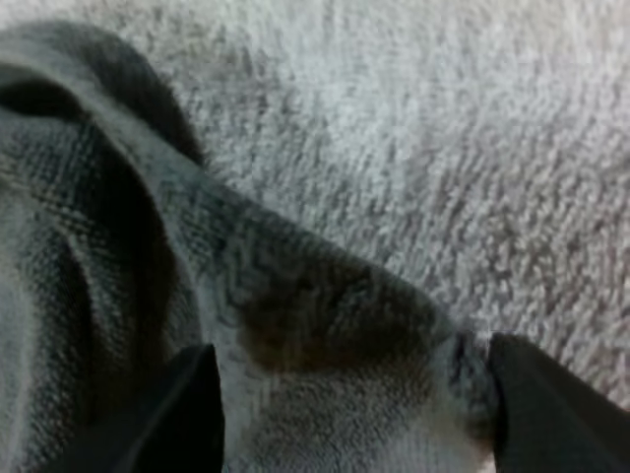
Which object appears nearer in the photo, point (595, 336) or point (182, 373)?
point (182, 373)

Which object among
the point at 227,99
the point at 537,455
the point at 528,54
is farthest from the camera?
the point at 227,99

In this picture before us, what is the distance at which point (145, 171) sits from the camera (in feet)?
0.43

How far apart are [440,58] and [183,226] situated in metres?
0.06

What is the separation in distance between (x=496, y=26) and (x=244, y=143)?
0.219ft

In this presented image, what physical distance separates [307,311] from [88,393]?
0.07 metres

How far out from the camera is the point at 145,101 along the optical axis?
15.3 centimetres

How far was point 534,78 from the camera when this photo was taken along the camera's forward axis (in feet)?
0.37

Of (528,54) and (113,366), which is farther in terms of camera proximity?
(113,366)

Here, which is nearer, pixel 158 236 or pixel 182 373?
pixel 182 373

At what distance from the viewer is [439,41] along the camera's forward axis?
0.398 feet

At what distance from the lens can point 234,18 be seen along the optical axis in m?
0.15

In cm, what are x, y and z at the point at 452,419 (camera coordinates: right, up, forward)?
(2.6, -3.5, 12.2)

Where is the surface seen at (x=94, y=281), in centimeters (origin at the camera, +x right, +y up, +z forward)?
(-6.0, -0.9, 15.9)

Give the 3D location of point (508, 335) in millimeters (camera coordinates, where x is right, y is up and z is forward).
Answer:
(36, -18, 118)

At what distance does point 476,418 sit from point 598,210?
0.147 feet

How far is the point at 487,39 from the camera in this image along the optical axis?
11.6cm

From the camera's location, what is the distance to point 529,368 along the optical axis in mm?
95

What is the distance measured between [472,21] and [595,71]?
0.03 metres

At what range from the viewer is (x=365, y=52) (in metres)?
0.13

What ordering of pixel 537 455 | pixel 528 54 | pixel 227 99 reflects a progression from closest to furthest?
pixel 537 455
pixel 528 54
pixel 227 99

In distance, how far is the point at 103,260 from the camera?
0.16 m
